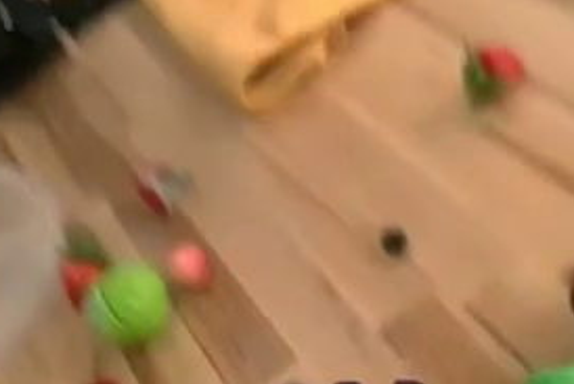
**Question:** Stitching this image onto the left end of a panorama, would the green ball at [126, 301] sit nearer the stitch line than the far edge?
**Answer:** No.

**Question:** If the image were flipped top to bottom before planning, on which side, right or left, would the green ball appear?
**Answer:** Left.

